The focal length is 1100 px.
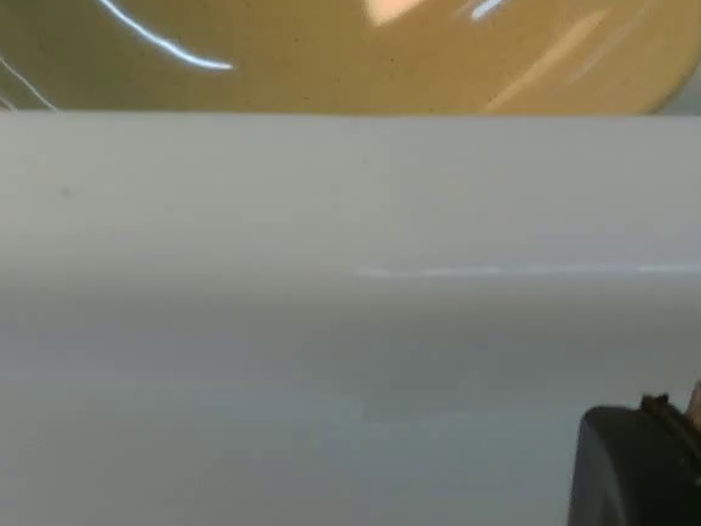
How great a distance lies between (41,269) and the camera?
0.108 m

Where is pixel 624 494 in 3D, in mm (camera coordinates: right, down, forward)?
(24, 20, 102)

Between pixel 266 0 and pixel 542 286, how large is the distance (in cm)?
27.8

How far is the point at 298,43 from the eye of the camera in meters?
0.367

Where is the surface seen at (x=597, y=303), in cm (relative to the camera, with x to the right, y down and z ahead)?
(2.5, 0.4, 11.4)

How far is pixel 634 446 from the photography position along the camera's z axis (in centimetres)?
10.8

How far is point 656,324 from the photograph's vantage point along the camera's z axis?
11.6 centimetres

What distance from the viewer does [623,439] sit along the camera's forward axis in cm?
10.9

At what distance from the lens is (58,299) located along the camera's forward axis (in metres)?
0.109

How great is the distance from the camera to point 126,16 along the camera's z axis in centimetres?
36.0

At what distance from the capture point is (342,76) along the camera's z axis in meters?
0.359

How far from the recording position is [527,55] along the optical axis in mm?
320

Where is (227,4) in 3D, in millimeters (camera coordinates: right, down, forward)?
(-42, -88, 370)
